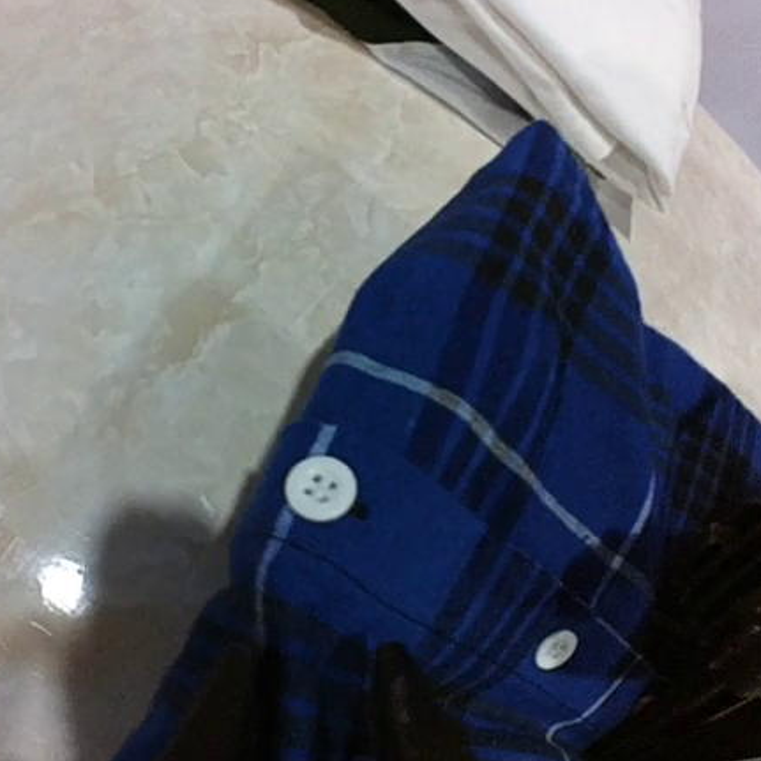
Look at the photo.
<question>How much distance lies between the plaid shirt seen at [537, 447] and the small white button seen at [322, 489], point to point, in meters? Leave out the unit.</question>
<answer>0.052</answer>
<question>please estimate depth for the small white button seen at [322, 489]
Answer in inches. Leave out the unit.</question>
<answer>3.8</answer>
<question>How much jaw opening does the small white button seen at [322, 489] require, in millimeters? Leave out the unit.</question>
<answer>12</answer>
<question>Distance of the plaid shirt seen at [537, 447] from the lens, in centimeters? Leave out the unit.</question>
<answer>12.0</answer>
